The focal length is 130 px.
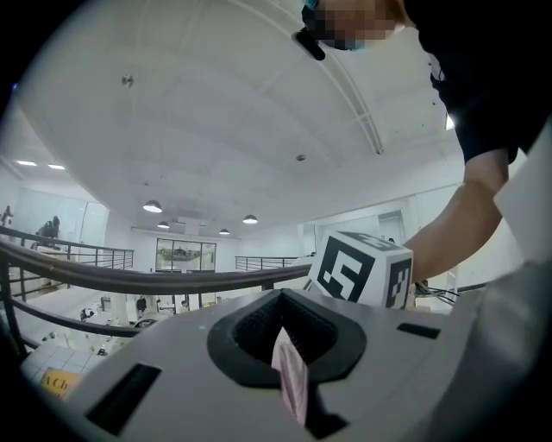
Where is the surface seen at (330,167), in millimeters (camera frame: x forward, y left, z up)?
(3658, -1644, 1689)

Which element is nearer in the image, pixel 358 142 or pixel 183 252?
pixel 358 142

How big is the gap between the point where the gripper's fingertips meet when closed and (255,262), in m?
6.062

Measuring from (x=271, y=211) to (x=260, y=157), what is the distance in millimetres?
2480

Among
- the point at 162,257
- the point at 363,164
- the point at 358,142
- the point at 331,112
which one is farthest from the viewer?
the point at 162,257

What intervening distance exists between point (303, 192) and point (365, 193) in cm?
197.4

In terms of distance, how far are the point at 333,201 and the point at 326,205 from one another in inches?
9.56

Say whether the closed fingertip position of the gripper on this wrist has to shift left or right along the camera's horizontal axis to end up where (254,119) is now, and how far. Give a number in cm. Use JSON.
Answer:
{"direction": "left", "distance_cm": 46.4}

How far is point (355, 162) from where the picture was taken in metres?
3.114

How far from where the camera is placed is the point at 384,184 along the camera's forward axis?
8.469ft

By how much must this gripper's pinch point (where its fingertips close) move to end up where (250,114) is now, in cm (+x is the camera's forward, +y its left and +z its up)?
(193.0, 51.5, 210.7)

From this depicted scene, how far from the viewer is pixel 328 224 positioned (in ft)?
17.170

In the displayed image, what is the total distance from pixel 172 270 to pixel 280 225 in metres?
5.742

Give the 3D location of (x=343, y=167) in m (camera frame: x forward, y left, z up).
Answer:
(3.368, -1.925, 1.592)

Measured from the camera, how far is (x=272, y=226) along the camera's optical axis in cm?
549.1

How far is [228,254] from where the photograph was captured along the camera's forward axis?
6329mm

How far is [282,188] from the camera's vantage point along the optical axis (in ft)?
15.950

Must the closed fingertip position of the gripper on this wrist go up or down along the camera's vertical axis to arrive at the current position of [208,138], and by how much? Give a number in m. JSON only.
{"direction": "up", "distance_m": 1.962}

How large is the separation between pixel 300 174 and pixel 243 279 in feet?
13.412

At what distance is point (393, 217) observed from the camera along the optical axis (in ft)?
13.377

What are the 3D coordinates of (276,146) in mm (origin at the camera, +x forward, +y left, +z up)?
(2905, 18, 1843)

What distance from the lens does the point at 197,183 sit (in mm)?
3986

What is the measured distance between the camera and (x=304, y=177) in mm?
4254

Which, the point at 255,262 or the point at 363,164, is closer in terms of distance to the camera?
the point at 363,164

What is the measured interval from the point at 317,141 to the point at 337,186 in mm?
1400

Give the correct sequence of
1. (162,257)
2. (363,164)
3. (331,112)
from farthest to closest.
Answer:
(162,257), (363,164), (331,112)

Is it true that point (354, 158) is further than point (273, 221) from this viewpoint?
No
